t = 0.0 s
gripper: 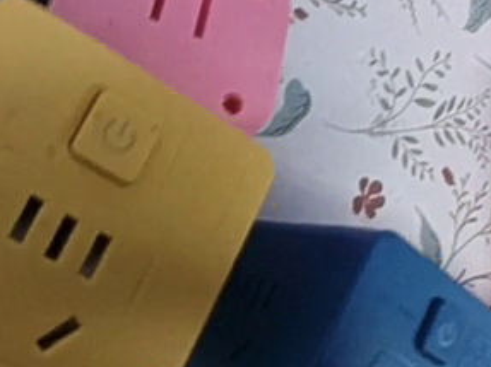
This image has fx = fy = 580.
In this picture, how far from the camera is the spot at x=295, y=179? 214 millimeters
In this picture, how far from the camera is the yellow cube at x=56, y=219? 88 millimeters
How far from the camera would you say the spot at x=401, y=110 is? 240 millimeters
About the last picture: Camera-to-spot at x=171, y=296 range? 97 millimeters
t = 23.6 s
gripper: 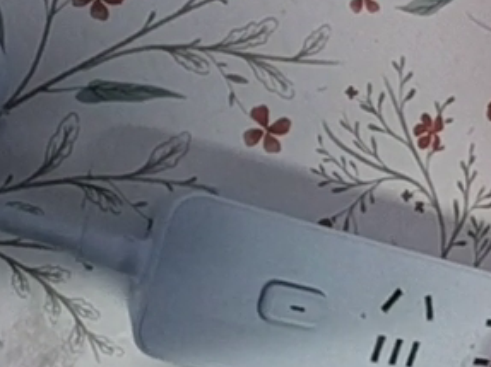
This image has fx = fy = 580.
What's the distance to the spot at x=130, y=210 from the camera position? 162 millimeters
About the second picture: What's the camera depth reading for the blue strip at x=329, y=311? 152 millimeters
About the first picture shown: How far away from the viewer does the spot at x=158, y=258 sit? 96 millimeters
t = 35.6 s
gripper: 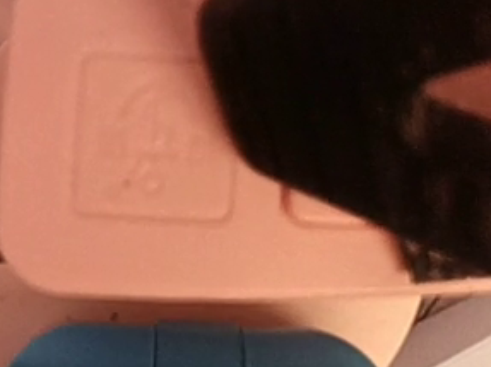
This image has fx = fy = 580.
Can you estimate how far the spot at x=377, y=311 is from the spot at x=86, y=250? 63 millimeters
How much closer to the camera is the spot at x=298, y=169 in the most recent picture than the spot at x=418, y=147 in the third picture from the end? 202 millimeters
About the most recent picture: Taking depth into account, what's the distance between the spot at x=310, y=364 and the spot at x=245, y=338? 10 millimeters
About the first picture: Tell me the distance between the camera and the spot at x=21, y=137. 86 millimeters
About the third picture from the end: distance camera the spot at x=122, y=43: 136 millimeters
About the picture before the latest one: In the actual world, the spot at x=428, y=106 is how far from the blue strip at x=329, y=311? 79 millimeters
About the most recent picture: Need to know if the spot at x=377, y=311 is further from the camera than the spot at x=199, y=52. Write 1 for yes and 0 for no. 1
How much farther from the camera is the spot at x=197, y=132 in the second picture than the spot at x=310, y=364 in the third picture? 83 millimeters
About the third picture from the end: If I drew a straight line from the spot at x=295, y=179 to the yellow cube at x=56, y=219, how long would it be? 135 millimeters
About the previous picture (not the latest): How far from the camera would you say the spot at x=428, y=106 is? 188 millimeters
